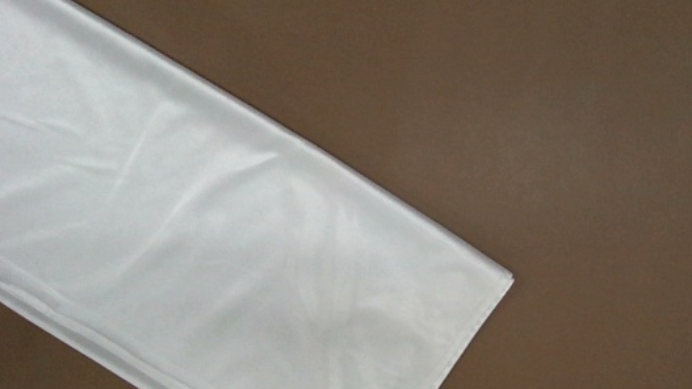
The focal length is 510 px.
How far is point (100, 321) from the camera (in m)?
0.61
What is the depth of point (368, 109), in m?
0.58
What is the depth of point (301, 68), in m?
0.58
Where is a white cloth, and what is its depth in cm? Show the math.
Position in the image: (166, 229)
Endpoints: (96, 359), (251, 109)
Size in the image = √((251 - 96)² + (359 - 109)²) = 294 px
Real size ≈ 35.4 cm
Depth = focal length · real size / size in the image = 510 · 35.4 / 294 = 61.4 cm
